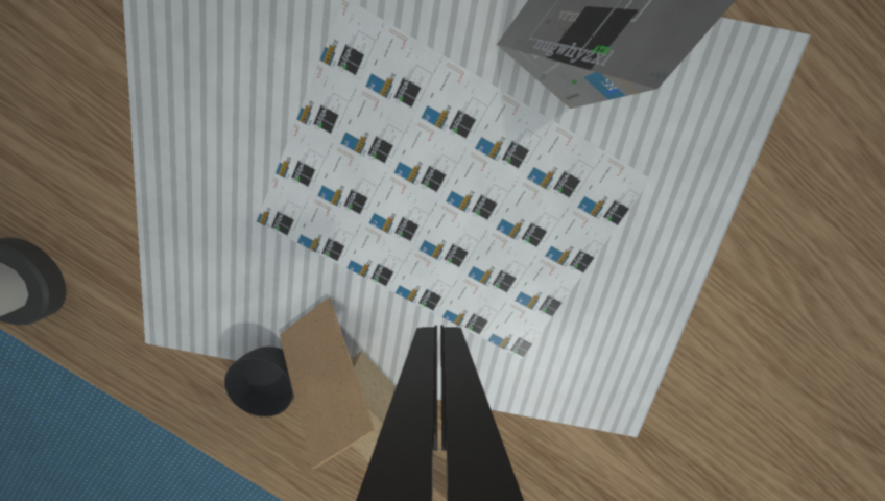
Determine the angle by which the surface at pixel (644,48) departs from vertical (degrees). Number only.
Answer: 29
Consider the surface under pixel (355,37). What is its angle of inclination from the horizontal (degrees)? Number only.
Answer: 0
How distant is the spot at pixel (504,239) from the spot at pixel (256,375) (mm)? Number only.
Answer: 303
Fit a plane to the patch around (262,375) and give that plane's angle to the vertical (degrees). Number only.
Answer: 90
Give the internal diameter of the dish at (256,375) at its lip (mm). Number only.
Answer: 69
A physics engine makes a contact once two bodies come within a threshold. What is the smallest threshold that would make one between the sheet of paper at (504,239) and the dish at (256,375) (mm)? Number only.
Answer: 115
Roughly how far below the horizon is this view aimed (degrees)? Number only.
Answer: 72
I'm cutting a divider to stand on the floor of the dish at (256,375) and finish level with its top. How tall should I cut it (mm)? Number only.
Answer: 27
